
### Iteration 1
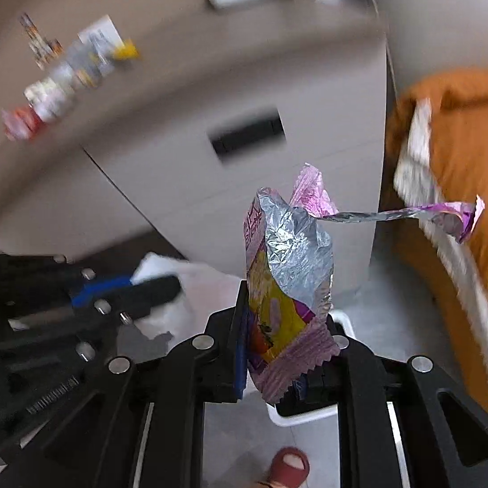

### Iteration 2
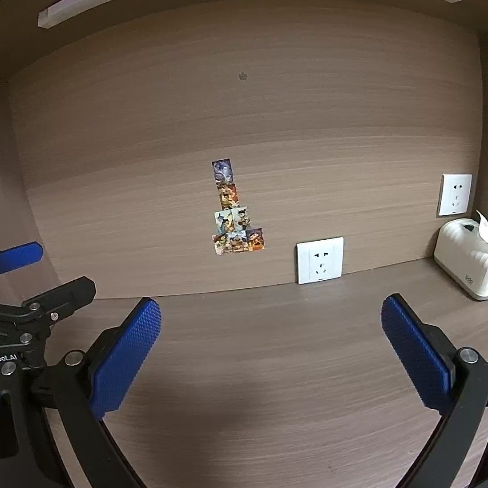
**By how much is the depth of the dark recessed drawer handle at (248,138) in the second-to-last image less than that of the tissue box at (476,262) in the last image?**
5.0 inches

